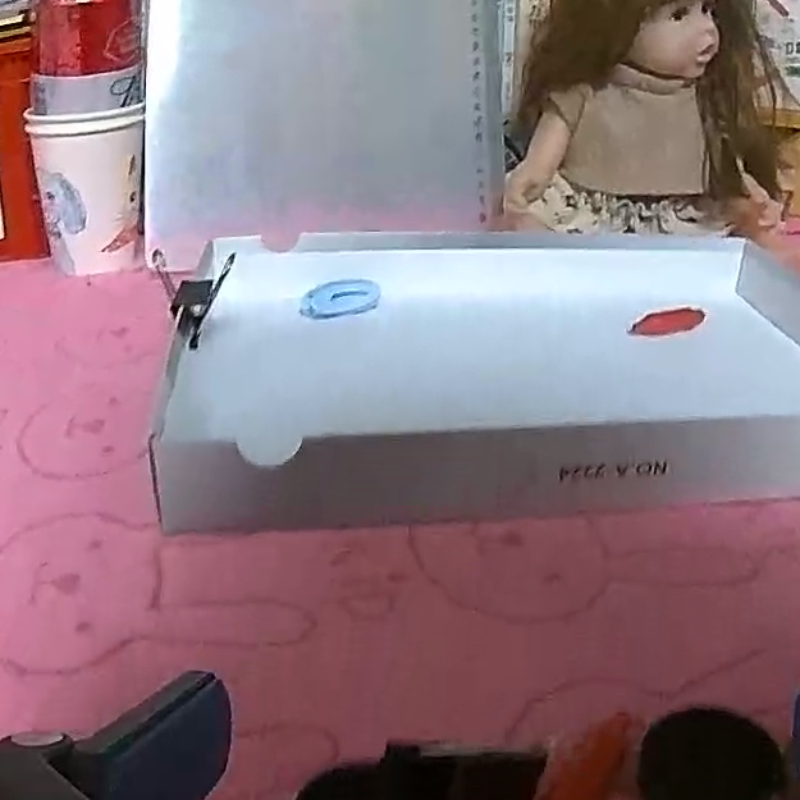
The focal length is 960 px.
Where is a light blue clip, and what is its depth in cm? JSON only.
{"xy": [339, 302], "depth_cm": 45.9}
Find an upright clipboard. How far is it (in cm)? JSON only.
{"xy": [319, 28], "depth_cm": 53.7}
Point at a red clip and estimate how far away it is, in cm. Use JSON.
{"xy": [668, 319], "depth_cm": 47.1}
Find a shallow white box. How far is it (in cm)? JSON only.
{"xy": [561, 479], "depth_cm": 30.9}
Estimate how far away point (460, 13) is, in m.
0.56
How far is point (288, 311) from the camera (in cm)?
46.1
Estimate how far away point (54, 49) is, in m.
0.45
